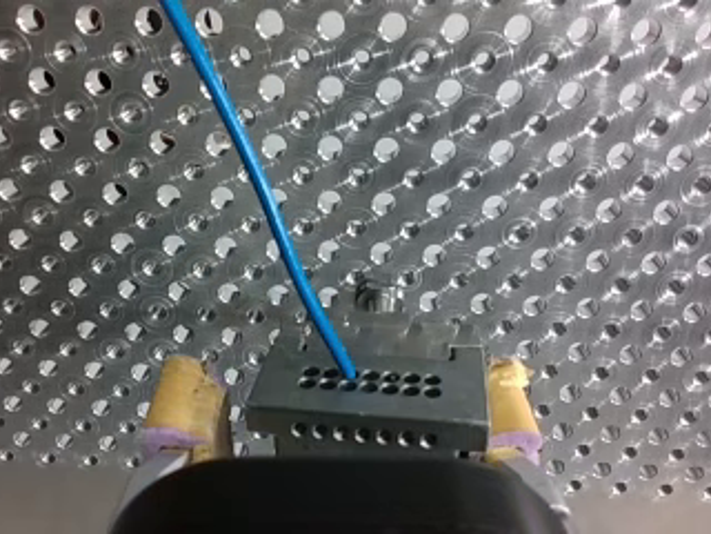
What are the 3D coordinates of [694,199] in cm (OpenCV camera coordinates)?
(12.4, -2.5, 25.1)

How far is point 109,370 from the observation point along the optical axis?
29.3 centimetres

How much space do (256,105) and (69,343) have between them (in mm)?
136

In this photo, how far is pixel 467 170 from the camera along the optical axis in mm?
249

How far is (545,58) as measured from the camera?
231 millimetres

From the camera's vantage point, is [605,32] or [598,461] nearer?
[605,32]

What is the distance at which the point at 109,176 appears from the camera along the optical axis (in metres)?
0.253

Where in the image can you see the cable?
(269, 210)

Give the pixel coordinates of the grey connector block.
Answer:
(363, 394)

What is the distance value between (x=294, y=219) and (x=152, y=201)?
0.055m

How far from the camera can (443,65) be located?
0.232 m

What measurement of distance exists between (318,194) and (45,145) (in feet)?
0.341

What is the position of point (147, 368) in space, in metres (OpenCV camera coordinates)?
(-0.093, 0.045, 0.294)

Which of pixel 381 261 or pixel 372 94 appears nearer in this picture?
pixel 372 94

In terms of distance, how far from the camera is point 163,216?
0.260 metres

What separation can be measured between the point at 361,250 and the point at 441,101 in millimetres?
64

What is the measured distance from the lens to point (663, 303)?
0.270m

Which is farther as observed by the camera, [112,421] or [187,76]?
[112,421]

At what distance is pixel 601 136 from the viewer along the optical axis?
0.242 metres
